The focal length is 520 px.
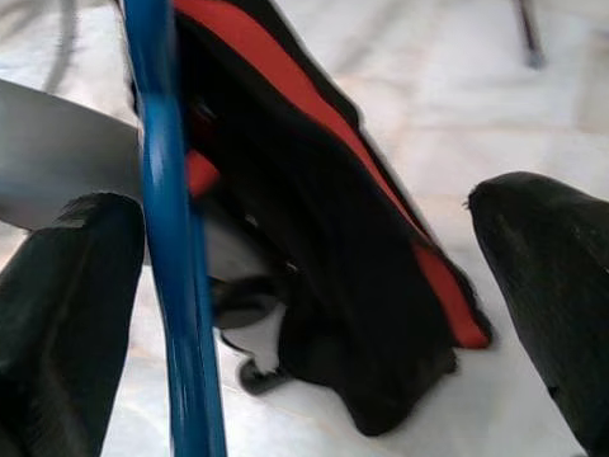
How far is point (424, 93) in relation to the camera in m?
0.895

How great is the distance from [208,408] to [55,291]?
6.1 centimetres

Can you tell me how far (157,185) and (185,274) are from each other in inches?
0.73

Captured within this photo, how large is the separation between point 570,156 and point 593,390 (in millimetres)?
859

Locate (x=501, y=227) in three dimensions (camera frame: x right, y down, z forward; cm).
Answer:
(3.5, 0.0, 9.2)

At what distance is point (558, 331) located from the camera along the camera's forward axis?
0.247 ft

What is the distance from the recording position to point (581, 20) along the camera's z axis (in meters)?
0.886

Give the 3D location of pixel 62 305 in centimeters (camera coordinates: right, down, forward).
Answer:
(-2.9, 0.9, 6.1)

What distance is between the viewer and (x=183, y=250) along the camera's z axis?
0.334ft

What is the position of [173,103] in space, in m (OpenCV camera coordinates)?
(-0.027, -0.026, 0.105)

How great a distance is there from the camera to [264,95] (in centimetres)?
17.0

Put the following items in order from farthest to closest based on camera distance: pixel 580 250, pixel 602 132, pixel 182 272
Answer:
pixel 602 132 → pixel 182 272 → pixel 580 250

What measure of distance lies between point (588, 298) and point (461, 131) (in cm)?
84.0

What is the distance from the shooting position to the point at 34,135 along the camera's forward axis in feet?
0.864

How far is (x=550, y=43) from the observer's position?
883 millimetres

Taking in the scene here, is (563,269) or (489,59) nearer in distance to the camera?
(563,269)

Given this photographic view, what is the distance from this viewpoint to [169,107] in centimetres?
10.4

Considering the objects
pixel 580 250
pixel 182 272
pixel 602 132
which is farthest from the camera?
pixel 602 132

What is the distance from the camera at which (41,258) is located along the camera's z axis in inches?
2.57

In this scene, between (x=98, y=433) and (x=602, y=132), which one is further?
(x=602, y=132)

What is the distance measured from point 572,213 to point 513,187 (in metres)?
0.018

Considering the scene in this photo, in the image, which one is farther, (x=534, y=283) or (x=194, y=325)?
(x=194, y=325)

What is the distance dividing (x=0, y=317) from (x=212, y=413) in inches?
2.53
